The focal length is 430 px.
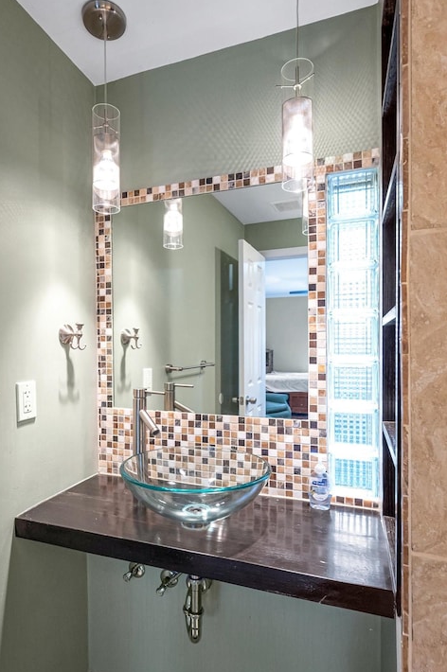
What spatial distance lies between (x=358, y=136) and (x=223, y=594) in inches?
62.5

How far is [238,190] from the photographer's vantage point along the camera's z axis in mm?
1538

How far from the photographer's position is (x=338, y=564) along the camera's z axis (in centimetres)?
97

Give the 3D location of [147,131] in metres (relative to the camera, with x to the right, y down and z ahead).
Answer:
(-0.29, -0.77, 1.69)

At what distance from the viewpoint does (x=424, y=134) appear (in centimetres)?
69

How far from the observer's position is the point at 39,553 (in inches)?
53.7

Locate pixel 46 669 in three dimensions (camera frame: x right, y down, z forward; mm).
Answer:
(-611, 1155, 1354)

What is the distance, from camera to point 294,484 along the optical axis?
54.5 inches

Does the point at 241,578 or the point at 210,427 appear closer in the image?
the point at 241,578

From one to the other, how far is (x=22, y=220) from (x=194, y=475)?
102 cm

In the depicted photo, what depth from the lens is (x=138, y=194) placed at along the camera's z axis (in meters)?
1.69

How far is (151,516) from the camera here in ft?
4.08

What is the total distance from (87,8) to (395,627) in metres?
1.94

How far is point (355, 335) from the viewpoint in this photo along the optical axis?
1.35m

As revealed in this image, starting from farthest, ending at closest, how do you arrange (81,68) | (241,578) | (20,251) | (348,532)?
(81,68)
(20,251)
(348,532)
(241,578)

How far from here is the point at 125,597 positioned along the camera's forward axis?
156cm

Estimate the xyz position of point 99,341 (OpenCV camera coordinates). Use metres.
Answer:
(-0.50, 0.03, 1.72)

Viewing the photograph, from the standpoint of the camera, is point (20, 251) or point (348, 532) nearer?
point (348, 532)

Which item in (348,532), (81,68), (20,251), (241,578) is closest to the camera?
(241,578)

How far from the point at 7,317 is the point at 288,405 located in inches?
36.6

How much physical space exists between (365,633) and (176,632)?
2.22 feet

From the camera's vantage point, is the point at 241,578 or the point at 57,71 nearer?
the point at 241,578

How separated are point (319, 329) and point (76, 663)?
5.08 ft
